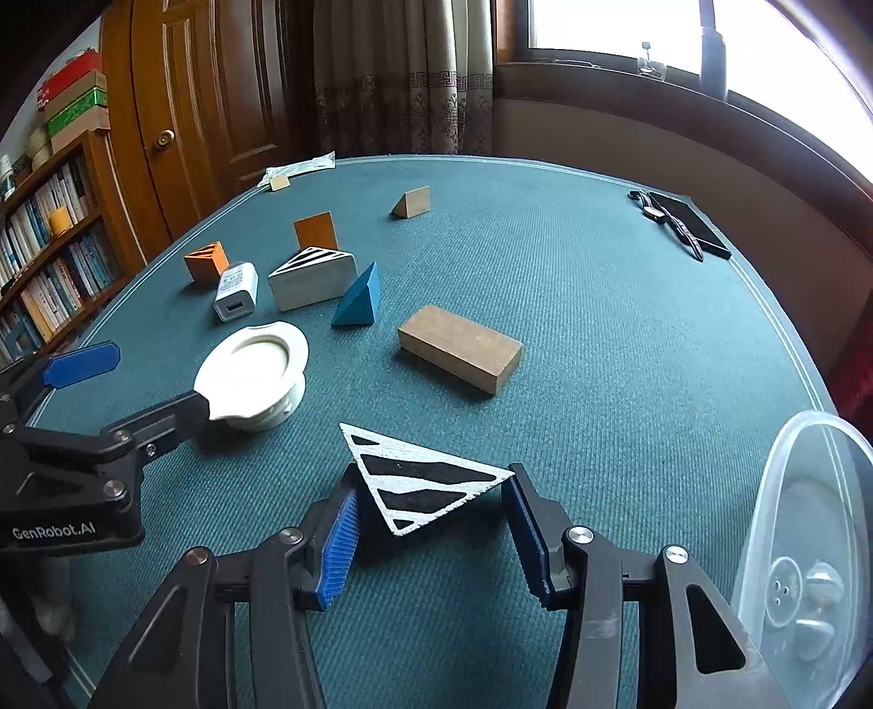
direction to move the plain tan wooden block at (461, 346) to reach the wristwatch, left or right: right
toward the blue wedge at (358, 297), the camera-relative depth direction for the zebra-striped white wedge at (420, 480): farther
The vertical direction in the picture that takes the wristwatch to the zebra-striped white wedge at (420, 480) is down.
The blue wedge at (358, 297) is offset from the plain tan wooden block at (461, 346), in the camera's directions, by 6 cm left, 3 cm up and 2 cm forward.
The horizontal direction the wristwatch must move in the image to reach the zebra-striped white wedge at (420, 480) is left.
